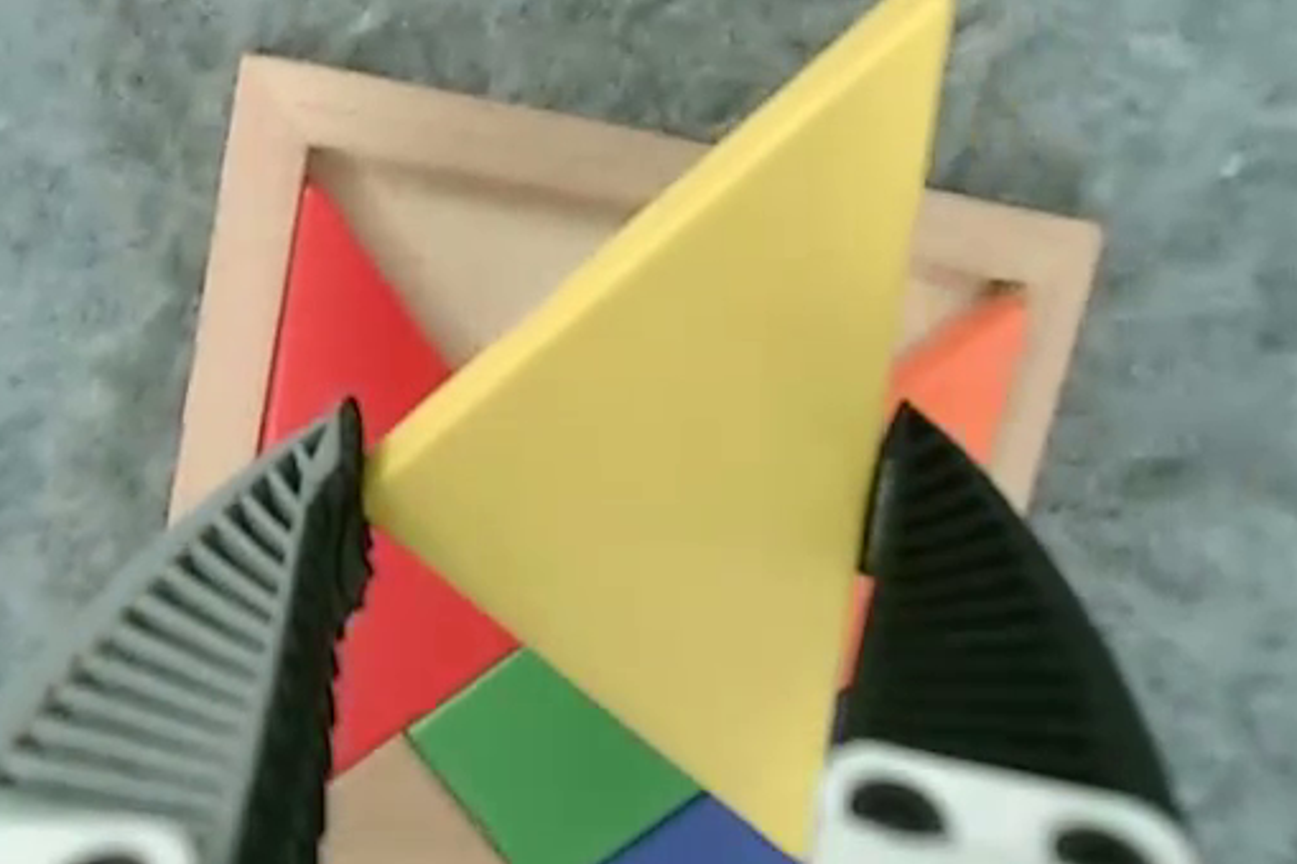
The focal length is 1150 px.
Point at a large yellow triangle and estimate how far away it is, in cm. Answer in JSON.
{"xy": [633, 480], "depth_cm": 10.8}
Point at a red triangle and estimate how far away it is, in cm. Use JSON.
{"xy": [419, 643], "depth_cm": 15.8}
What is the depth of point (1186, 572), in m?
0.19
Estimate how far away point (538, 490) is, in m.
0.11
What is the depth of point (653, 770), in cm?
16.7
